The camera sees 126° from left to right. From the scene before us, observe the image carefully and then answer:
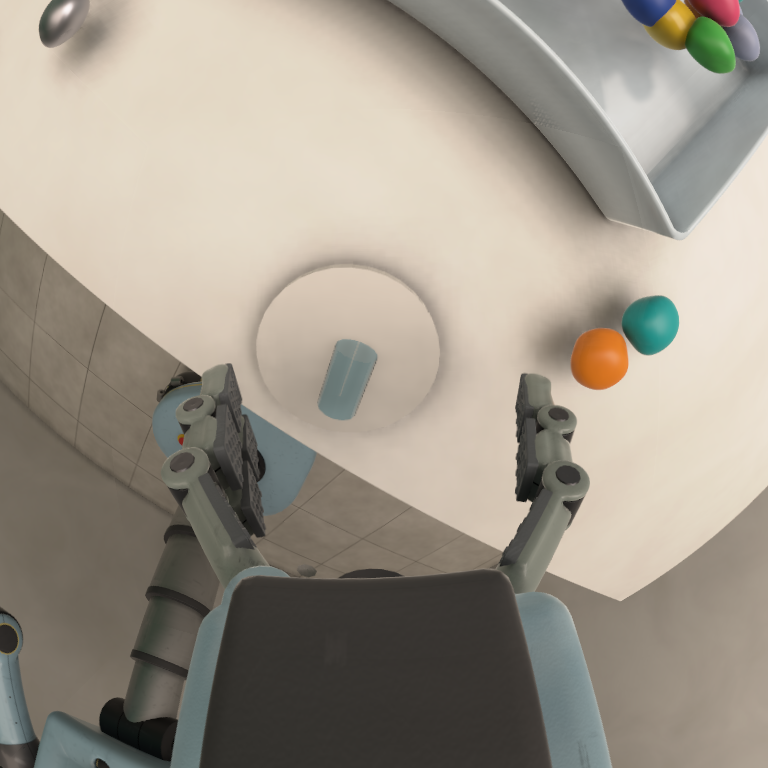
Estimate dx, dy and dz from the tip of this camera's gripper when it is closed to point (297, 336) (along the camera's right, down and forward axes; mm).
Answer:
(-44, -31, 32)

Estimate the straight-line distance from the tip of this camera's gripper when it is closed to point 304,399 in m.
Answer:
0.069

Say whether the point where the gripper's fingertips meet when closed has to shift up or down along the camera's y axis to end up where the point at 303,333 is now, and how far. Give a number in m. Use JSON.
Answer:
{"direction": "up", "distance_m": 0.033}

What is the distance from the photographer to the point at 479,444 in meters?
0.241

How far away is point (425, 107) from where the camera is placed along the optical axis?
0.132m

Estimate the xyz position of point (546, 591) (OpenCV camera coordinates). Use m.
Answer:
(0.792, 1.012, 1.372)

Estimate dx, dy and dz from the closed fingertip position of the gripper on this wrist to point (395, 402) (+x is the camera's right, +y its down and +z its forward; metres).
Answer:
(0.008, 0.004, 0.055)

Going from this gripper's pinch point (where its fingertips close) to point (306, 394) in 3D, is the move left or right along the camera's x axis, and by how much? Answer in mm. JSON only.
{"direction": "left", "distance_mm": 43}

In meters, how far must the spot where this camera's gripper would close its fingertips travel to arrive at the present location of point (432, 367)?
0.054

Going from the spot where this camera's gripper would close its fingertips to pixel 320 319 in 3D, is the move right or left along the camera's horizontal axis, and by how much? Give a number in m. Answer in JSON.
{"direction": "left", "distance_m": 0.031}

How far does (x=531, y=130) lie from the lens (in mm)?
136

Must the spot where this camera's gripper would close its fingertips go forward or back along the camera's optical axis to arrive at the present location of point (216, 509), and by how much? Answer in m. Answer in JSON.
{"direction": "back", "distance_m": 0.075}

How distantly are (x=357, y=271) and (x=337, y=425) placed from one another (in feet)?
0.307

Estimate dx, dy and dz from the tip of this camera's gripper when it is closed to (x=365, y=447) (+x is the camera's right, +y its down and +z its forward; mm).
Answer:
(-11, 38, 94)

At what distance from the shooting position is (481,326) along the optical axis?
194 mm

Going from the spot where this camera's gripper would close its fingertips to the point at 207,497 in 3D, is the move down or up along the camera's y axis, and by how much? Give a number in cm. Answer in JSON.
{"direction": "down", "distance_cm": 2.1}

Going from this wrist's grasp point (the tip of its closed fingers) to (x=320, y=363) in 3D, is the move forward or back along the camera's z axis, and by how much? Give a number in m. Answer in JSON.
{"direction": "forward", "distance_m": 0.041}

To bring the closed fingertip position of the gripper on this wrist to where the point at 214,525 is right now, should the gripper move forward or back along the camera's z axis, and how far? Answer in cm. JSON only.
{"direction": "back", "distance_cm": 7.9}

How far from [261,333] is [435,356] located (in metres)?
0.094

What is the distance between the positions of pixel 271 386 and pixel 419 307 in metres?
0.094
